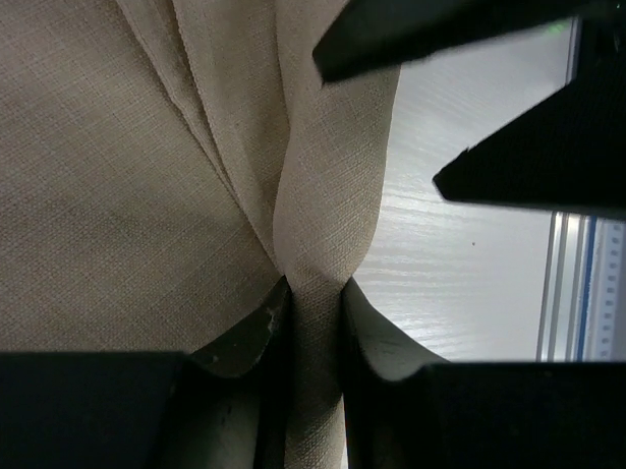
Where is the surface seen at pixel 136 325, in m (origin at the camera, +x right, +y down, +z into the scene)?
(-0.054, 0.028, 0.122)

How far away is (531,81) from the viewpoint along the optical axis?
0.824 ft

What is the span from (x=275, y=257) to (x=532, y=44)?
22.5cm

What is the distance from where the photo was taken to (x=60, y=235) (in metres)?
0.109

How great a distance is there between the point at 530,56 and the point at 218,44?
0.212 metres

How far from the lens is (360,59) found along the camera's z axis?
8.6 centimetres

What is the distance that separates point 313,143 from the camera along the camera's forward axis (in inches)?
4.96

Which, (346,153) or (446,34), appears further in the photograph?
(346,153)

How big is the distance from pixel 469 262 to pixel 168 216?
0.167 metres

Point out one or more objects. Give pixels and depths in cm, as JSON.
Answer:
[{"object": "napkin", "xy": [120, 191], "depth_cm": 11.7}]

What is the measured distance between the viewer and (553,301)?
0.286 metres

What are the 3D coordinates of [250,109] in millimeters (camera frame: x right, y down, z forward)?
(-22, -44, 140)

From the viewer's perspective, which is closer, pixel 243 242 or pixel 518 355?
pixel 243 242

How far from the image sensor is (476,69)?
0.710ft

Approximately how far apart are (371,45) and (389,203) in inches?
4.21

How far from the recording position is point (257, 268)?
145 mm

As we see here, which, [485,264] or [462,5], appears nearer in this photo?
[462,5]

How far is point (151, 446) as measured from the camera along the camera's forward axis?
38mm
